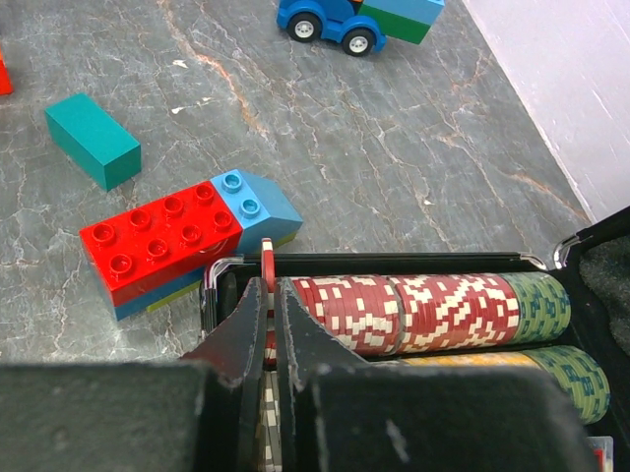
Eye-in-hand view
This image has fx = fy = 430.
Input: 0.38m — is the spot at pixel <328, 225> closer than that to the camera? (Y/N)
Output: Y
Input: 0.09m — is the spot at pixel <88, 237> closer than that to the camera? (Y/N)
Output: N
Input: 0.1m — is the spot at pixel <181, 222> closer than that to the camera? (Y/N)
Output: N
